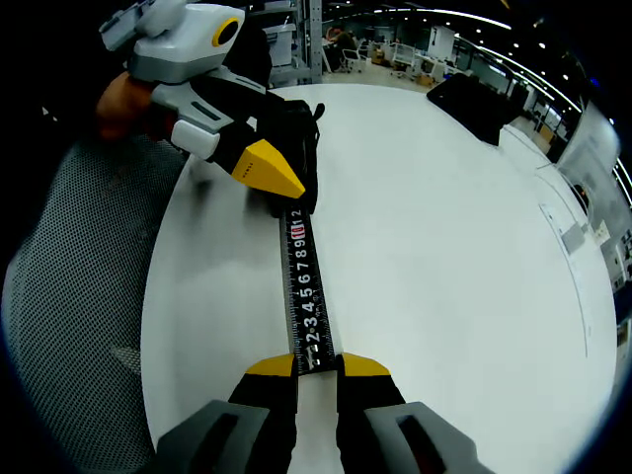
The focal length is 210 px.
1. How much distance separates the camera from the blade at (304,296)?
13.3 centimetres
2. Work out which of the surface at (382,134) and the surface at (254,334) is closer to the camera.
The surface at (254,334)
3. Kindly provide the distance between the surface at (467,362) and the blade at (304,296).
13.8 centimetres
